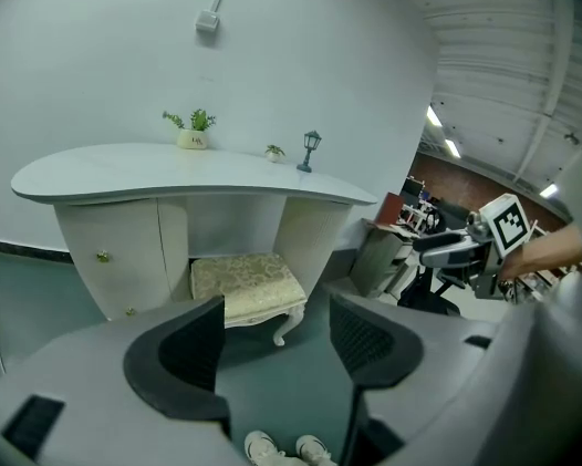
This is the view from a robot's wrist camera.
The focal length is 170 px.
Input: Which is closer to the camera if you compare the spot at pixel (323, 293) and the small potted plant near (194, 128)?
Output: The small potted plant near (194, 128).
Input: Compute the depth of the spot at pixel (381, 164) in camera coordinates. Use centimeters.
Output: About 132.5 cm.
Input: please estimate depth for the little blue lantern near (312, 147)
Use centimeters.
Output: About 72.5 cm.
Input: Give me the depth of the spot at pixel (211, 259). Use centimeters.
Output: About 59.4 cm.
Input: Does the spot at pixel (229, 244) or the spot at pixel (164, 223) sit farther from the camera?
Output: The spot at pixel (229, 244).
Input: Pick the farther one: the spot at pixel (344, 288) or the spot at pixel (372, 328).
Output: The spot at pixel (344, 288).
